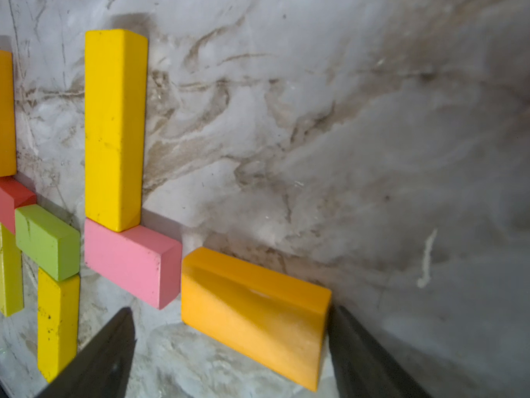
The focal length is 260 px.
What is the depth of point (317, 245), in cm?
9.7
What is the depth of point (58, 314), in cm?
18.0
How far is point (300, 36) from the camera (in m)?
0.09
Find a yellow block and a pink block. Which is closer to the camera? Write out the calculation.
Yellow block: pixel (262, 312), depth ≈ 9.5 cm
Pink block: pixel (136, 256), depth ≈ 12.7 cm
Depths: 9.5 < 12.7
Closer: yellow block
